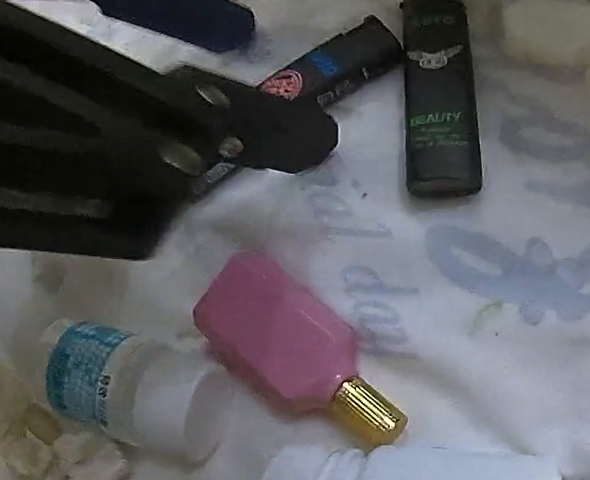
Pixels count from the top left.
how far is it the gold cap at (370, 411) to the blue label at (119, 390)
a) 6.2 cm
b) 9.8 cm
a
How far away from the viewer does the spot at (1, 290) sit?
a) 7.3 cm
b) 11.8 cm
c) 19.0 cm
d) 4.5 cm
c
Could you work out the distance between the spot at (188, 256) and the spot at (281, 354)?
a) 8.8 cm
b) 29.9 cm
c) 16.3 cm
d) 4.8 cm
d
